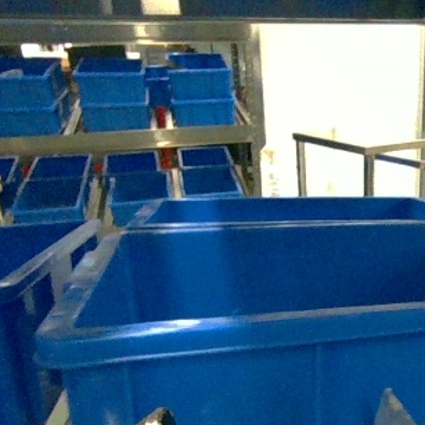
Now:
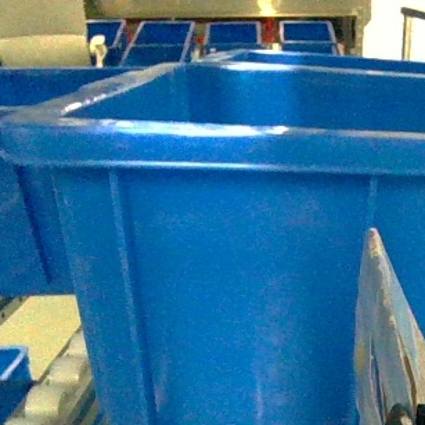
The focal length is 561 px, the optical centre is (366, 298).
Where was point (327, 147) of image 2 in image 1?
[284, 330]
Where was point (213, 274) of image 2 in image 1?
out of view
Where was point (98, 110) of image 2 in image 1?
[91, 310]
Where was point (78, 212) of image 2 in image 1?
[91, 398]
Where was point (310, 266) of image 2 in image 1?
[275, 415]
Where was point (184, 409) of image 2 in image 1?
out of view
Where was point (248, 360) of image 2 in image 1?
out of view
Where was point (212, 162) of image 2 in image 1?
[199, 350]
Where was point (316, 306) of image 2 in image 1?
out of view
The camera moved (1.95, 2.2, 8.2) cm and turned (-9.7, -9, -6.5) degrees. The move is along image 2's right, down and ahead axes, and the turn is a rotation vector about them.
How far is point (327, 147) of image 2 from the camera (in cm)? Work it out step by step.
Match in image 1: (284, 330)
Lens distortion: small
With the camera's turn undone = (284, 330) rotated by (9.7, 9, 6.5) degrees = (375, 230)
Shift in y = 230 − 147 = 83 px
Pixels from centre = 230 − 298 = -68 px
Depth = (focal length × move down − pixels from centre × move ahead) ÷ shift = (561 × 2.2 − (-68) × 8.2) ÷ 83 = (1234.2 − (-557.6)) ÷ 83 = 1791.8 ÷ 83 = 21.6 cm
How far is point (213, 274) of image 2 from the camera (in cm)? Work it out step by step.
Match in image 1: out of view, so can't triangulate
Estimated depth ≈ 23.9 cm
